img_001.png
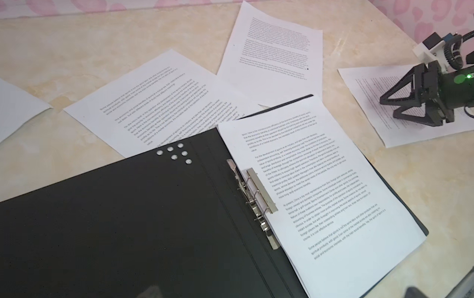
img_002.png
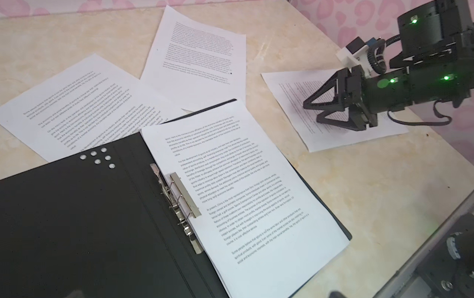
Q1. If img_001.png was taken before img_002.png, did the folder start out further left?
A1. no

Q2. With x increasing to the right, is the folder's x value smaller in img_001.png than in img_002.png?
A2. no

